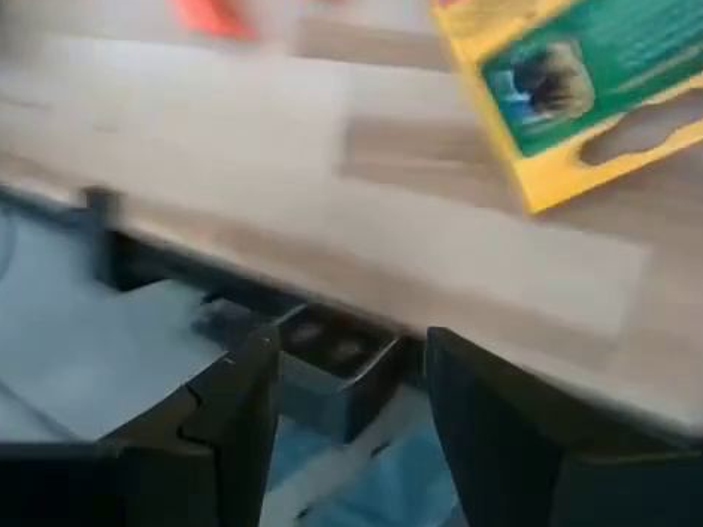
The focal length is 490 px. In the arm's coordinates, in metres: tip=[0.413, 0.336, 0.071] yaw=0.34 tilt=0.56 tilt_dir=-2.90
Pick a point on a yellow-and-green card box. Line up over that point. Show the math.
Yellow-and-green card box: pixel (570, 57)
Spot straight below the gripper: (462, 252)
Error right in the image ≈ 0.028 m
Error up in the image ≈ 0.067 m
Image right, in the arm's axes = (cos(yaw), sin(yaw)) = (cos(0.34), sin(0.34)) = (0.943, 0.333)
Image up, in the arm's axes = (-sin(yaw), cos(yaw)) = (-0.333, 0.943)
Move = error right × image right + error up × image up = 0.028 × (0.943, 0.333) + 0.067 × (-0.333, 0.943) = (0.004, 0.073) m
Target = tip + move = (0.413, 0.336) + (0.004, 0.073) = (0.417, 0.409) m
Length of the move = √(0.004² + 0.073²) = 0.073 m
Lined up before the move (within 0.02 m)? 0.073 ≥ 0.02, so no
